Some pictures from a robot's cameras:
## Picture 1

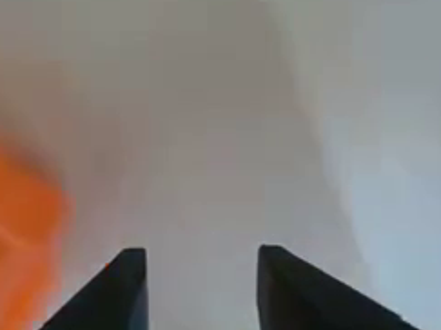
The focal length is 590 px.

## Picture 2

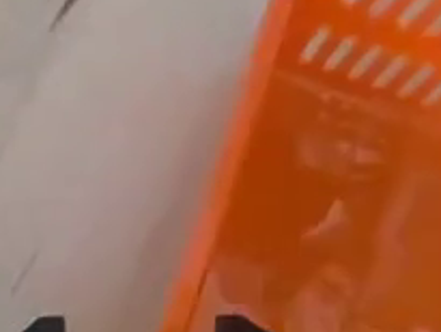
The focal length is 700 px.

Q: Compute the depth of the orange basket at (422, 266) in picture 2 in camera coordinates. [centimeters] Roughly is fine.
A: 20 centimetres
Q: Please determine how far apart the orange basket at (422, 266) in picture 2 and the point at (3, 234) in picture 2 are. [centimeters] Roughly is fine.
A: 12 centimetres
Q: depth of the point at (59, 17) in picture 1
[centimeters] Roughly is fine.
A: 18 centimetres
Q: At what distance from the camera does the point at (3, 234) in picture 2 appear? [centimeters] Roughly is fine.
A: 18 centimetres
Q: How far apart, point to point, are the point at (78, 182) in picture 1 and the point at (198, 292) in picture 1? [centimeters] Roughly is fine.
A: 6 centimetres
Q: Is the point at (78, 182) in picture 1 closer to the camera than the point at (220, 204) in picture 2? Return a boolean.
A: false
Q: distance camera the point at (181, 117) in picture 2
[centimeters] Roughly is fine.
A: 20 centimetres
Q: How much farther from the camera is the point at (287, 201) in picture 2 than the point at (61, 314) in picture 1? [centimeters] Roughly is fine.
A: 13 centimetres
